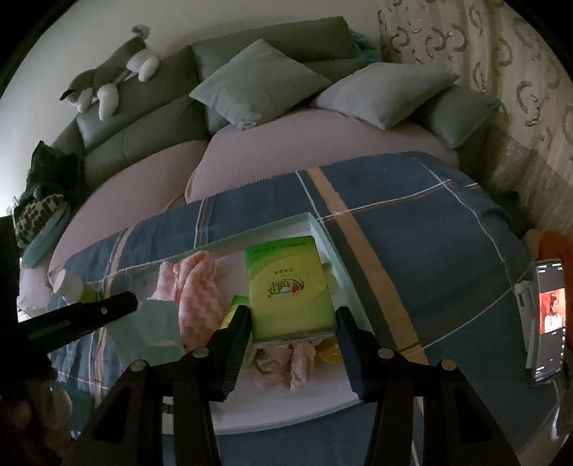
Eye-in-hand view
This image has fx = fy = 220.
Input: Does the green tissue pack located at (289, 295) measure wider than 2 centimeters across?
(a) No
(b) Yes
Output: (b) Yes
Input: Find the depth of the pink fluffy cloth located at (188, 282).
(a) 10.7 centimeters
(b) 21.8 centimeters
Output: (b) 21.8 centimeters
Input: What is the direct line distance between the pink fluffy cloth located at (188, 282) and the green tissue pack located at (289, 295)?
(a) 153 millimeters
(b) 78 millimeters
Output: (a) 153 millimeters
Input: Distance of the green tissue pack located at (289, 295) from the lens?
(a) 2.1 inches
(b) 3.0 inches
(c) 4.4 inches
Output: (c) 4.4 inches
